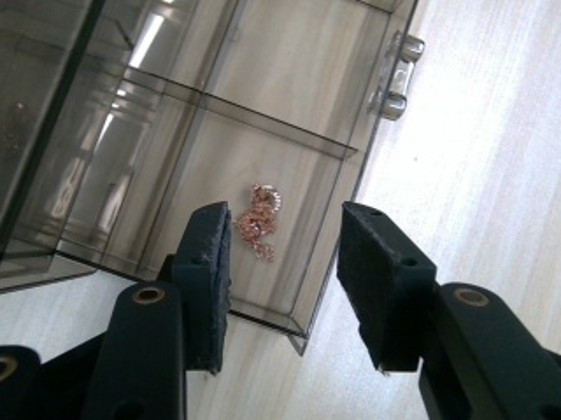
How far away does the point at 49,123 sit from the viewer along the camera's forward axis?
0.090 metres

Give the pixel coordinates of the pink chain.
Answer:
(262,221)

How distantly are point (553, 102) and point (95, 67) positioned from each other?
192 mm

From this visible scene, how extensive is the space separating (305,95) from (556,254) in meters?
0.131

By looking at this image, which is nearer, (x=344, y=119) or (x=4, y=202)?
(x=4, y=202)

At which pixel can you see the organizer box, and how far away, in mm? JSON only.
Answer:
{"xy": [170, 132], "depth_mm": 160}

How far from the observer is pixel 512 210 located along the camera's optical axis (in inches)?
6.88

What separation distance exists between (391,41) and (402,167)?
5.2 cm

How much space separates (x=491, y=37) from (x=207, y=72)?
5.12 inches

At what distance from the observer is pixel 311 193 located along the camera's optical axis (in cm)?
16.6

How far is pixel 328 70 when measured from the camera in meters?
0.170

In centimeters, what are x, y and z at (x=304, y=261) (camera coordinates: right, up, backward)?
(1.0, -2.2, -16.3)

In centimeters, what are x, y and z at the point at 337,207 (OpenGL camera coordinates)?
(2.4, 0.1, -16.7)

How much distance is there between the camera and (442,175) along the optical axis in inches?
6.79

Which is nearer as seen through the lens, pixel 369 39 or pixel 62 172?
pixel 62 172

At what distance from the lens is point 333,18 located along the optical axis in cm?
17.2

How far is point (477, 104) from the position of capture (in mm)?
177

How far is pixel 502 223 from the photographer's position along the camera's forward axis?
174 mm
